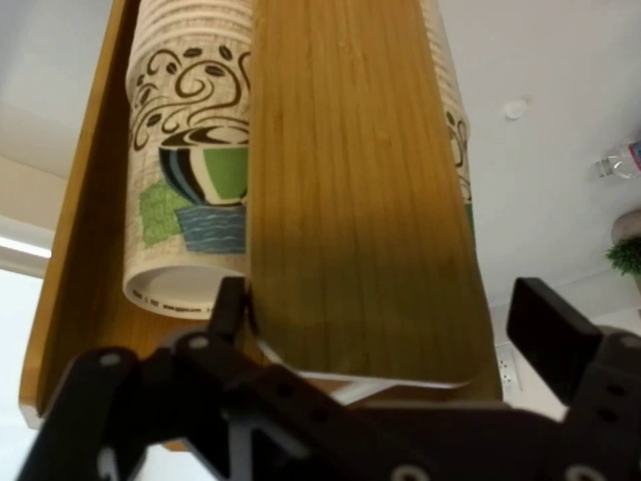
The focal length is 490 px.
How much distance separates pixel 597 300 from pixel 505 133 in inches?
24.84

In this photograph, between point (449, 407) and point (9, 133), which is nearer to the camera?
point (449, 407)

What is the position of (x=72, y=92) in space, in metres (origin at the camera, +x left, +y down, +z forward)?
(0.337, -0.201, 0.644)

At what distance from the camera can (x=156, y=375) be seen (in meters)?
0.109

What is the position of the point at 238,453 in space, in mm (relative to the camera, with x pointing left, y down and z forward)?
(17, 43, 97)

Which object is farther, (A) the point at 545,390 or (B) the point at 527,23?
(A) the point at 545,390

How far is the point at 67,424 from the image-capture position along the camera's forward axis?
0.085m

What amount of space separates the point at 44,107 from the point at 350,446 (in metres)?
0.741

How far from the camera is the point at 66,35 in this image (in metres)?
0.566

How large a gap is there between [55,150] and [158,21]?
61.9 cm

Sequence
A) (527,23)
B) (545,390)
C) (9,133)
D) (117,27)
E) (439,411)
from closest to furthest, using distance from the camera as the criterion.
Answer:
(439,411)
(117,27)
(527,23)
(9,133)
(545,390)

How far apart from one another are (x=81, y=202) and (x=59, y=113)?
56.9 cm

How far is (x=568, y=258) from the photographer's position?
3.710 ft

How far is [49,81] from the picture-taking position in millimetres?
626

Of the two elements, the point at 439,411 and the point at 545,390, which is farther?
the point at 545,390

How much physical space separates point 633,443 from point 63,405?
99mm

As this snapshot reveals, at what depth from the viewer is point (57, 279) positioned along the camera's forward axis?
18.4 cm

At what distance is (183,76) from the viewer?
212 mm

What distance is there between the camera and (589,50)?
62.4 cm

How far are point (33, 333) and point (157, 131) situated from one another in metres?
0.094

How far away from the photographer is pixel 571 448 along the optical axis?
0.254ft

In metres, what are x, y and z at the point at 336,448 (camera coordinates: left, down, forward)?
(-0.002, 0.032, 0.075)

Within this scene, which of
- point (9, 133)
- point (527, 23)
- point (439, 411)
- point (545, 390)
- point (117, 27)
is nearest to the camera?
point (439, 411)
